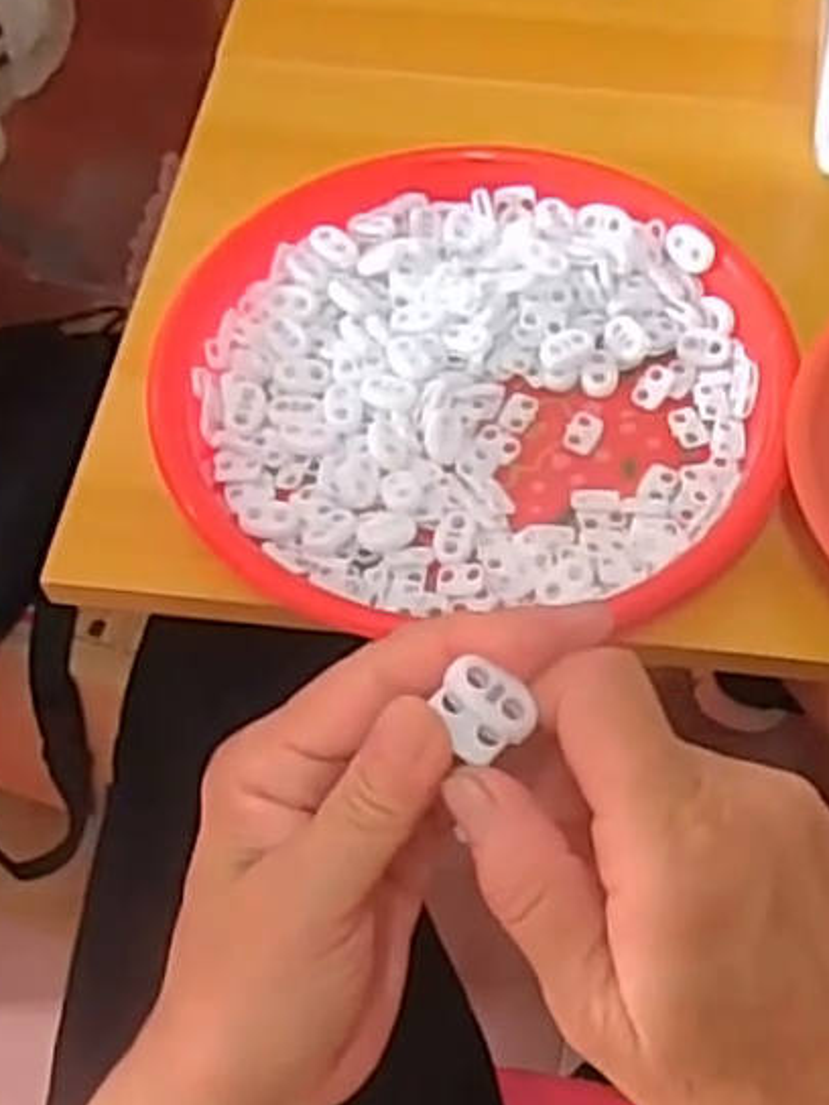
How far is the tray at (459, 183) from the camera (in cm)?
50.1
